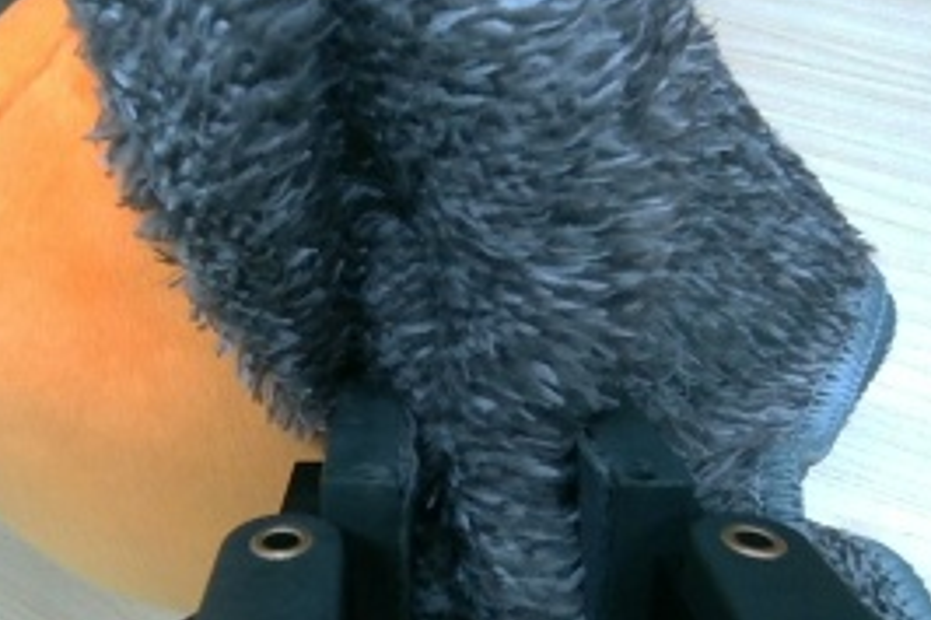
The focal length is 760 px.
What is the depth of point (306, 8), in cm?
7.2
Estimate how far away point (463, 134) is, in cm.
7.6
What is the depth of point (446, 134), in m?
0.08
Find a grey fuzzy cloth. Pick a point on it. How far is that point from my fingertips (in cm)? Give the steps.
Where the fingertips would meet: at (468, 415), depth ≈ 11.2 cm
Grey fuzzy cloth: at (463, 180), depth ≈ 7.7 cm
Forward = object depth - fingertip depth = 7.7 - 11.2 = -3.5 cm
Right of the fingertips ≈ -0.3 cm
Down from the fingertips ≈ -2.6 cm
Total distance = sqrt(forward^2 + right^2 + down^2) = sqrt((-3.5)^2 + (-0.3)^2 + (-2.6)^2) = 4.4 cm
